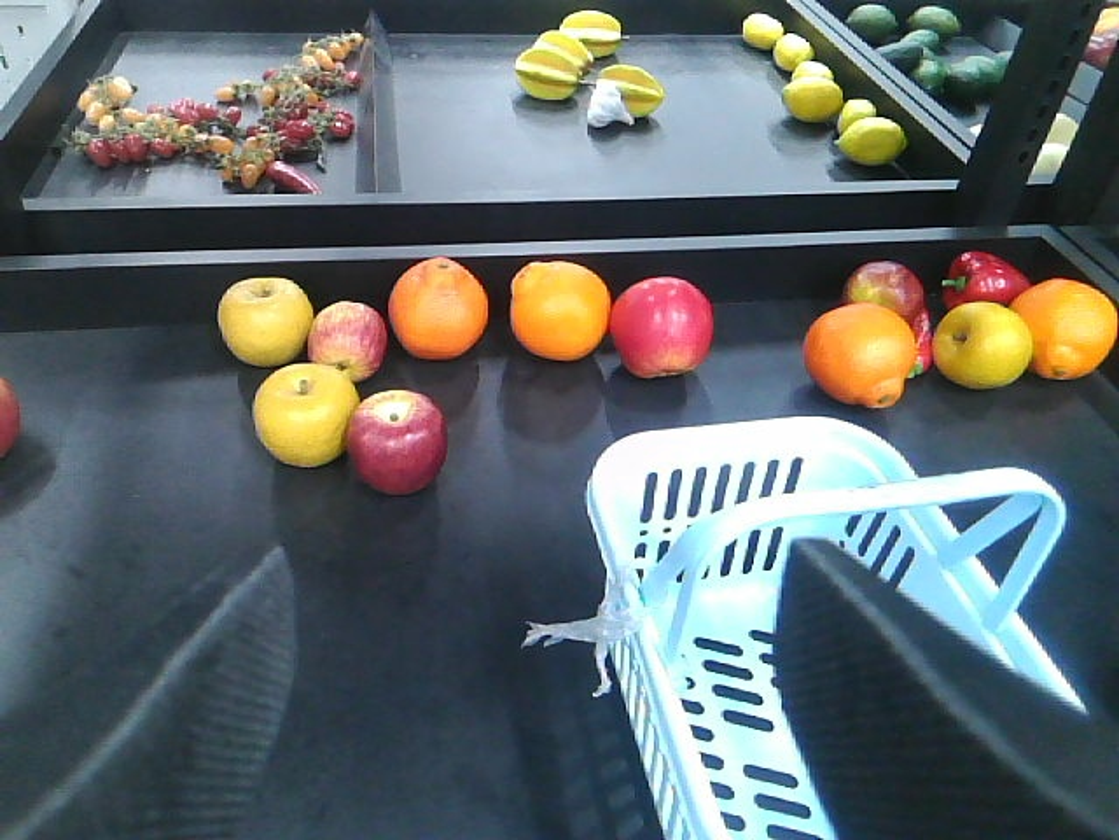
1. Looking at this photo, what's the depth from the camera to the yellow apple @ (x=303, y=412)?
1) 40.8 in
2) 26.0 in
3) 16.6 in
2) 26.0 in
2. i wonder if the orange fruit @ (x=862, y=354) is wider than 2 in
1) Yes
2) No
1) Yes
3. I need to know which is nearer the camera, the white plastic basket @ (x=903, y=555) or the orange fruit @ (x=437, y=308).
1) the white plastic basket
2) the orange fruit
1) the white plastic basket
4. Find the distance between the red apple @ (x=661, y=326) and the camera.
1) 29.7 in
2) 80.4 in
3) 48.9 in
1) 29.7 in
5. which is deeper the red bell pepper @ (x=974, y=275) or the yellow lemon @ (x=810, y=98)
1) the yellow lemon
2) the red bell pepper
1) the yellow lemon
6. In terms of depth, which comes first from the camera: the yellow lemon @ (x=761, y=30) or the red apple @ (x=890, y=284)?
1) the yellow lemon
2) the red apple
2) the red apple
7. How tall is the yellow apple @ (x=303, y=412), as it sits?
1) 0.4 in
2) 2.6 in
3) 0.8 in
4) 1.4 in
2) 2.6 in
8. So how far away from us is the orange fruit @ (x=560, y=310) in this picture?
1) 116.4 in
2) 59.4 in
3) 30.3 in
3) 30.3 in
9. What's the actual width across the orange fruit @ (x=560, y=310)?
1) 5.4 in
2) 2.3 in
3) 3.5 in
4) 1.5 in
3) 3.5 in
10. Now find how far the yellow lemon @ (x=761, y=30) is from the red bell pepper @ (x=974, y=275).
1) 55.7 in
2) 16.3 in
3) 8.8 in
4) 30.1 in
4) 30.1 in
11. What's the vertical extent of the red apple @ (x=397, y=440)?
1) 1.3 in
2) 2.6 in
2) 2.6 in
